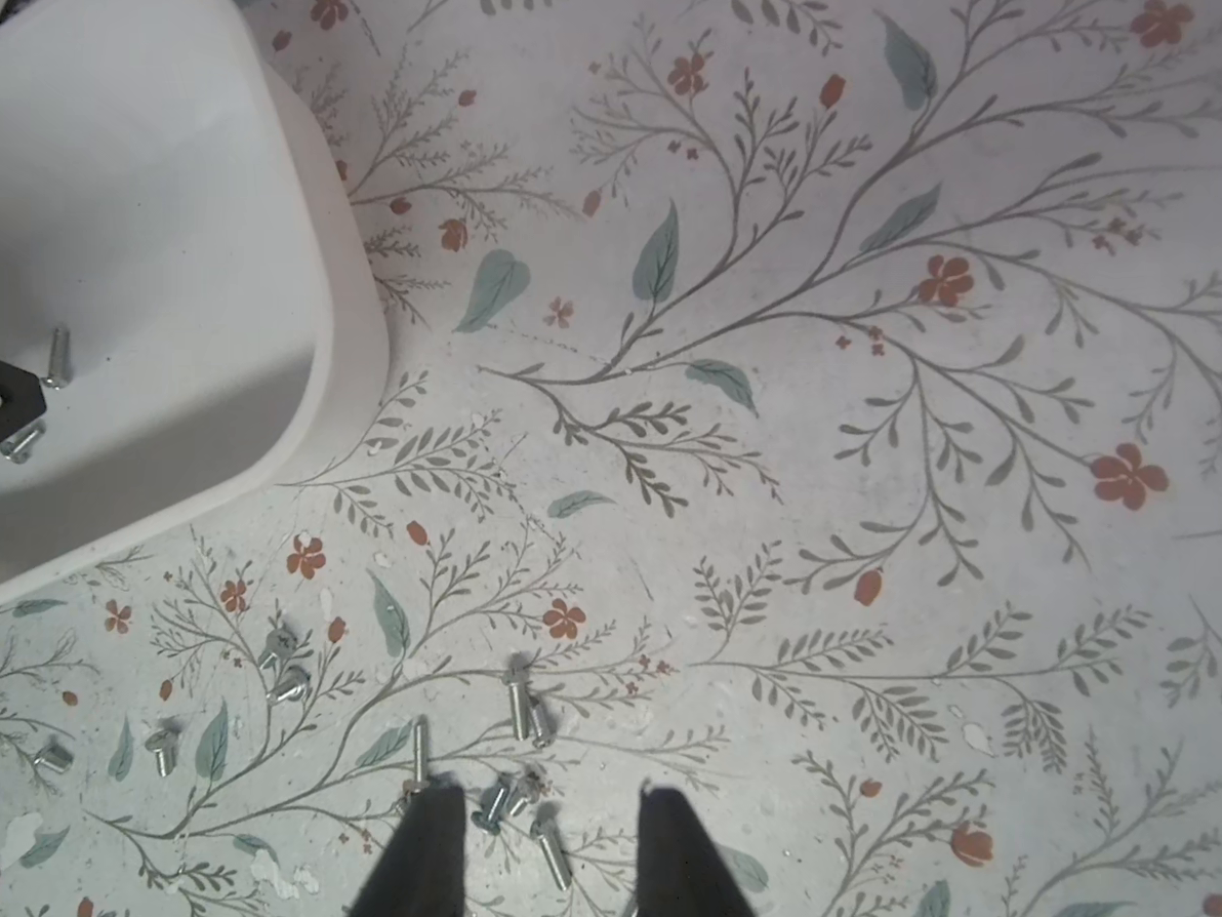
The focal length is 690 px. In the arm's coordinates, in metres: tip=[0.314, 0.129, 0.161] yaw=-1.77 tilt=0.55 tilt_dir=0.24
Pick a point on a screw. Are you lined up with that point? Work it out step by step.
Screw: at (545, 821)
Going straight down, the gripper lands at: (659, 607)
Gap right in the image ~ -0.041 m
Gap up in the image ~ -0.075 m
Image right, in the arm's axes = (cos(yaw), sin(yaw)) = (cos(-1.77), sin(-1.77)) = (-0.198, -0.980)
Image up, in the arm's axes = (-sin(yaw), cos(yaw)) = (0.980, -0.198)
Move = gap right * image right + gap up * image up = -0.041 * (-0.198, -0.980) + (-0.075) * (0.980, -0.198) = (-0.065, 0.055) m
New position = tip + move = (0.314, 0.129) + (-0.065, 0.055) = (0.249, 0.184) m
Distance to move = sqrt((-0.065)**2 + 0.055**2) = 0.085 m
Lined up (within 0.02 m)? 0.085 >= 0.02, so no
